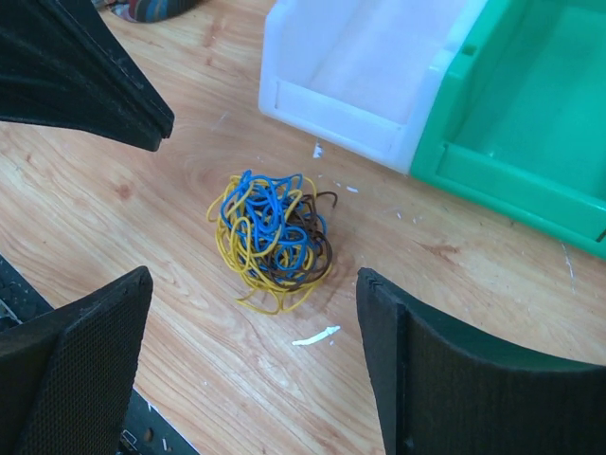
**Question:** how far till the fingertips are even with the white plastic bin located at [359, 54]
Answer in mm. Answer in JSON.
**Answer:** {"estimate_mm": 234}

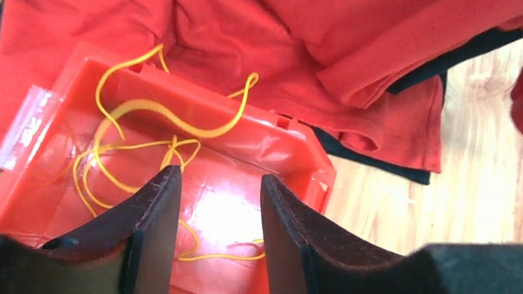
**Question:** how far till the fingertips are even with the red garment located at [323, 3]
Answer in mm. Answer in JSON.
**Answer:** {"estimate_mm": 135}

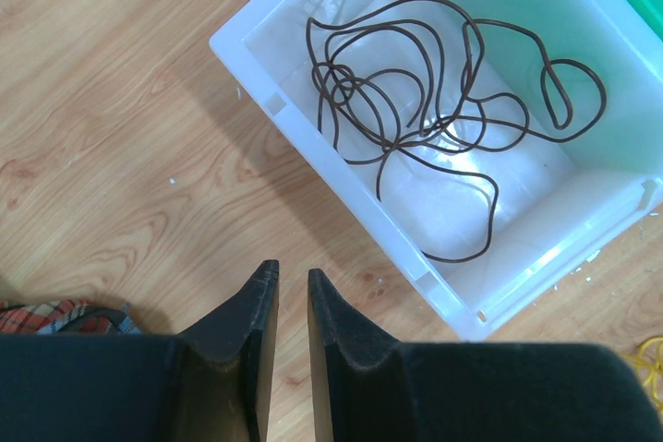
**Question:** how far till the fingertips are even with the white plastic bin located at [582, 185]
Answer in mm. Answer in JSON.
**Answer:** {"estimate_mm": 64}

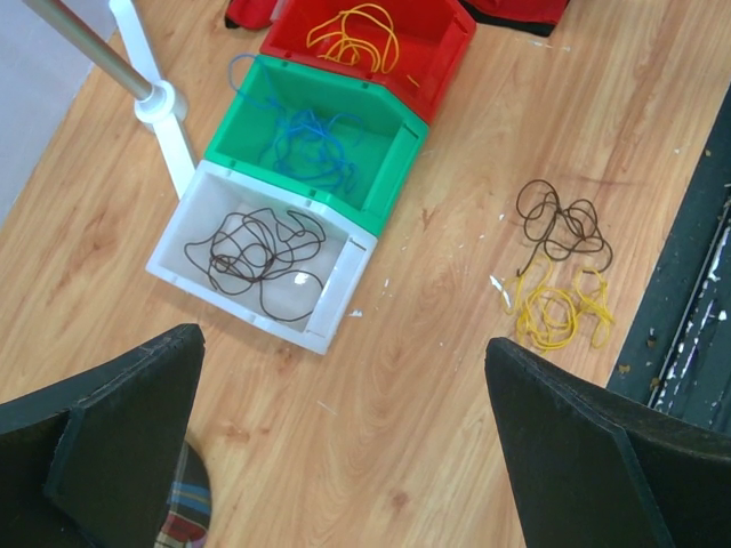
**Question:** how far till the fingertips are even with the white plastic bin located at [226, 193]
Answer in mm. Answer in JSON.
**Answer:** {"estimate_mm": 305}

